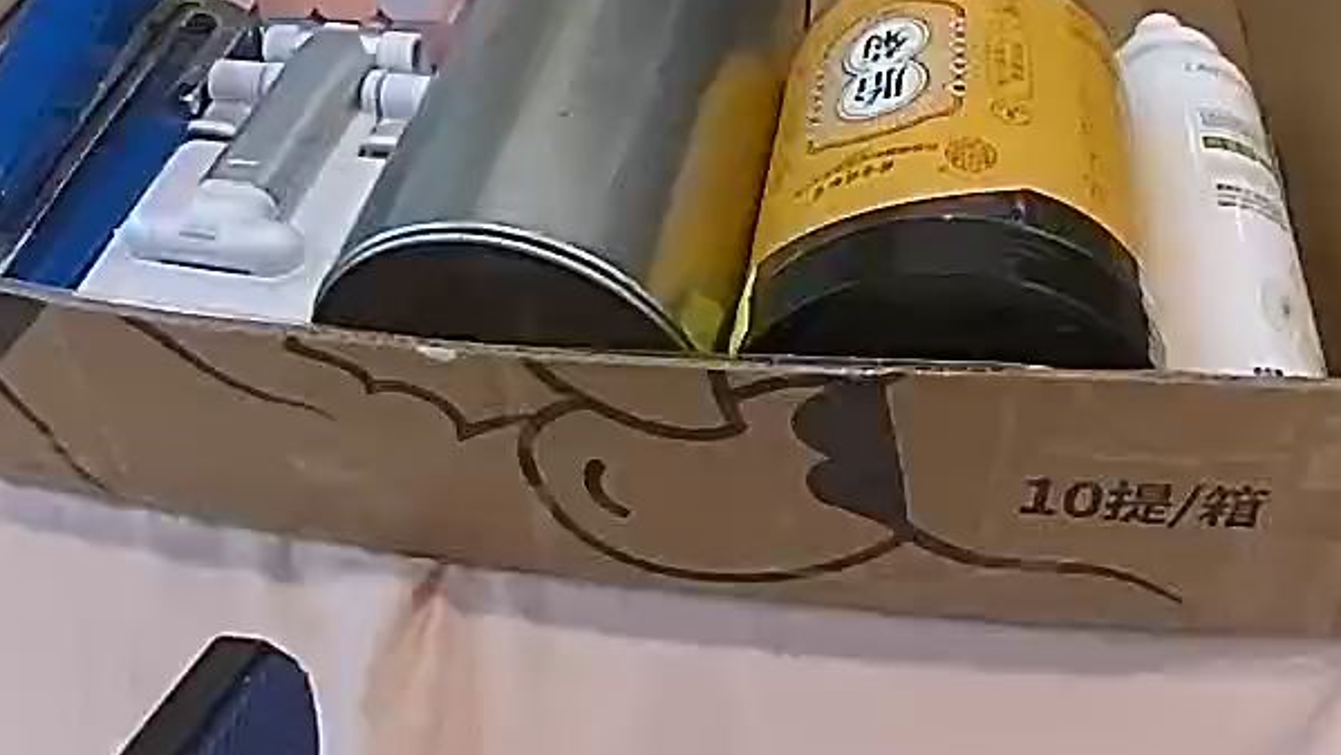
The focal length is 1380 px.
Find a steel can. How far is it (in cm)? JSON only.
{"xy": [589, 108], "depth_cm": 30.3}
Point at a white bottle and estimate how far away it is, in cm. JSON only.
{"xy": [1216, 198], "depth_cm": 32.0}
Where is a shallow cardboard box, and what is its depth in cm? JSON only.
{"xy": [657, 455], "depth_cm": 26.4}
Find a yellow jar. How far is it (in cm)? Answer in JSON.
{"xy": [959, 164], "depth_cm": 29.0}
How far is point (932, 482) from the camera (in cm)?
26.2
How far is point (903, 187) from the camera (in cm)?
28.7
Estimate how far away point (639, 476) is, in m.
0.269
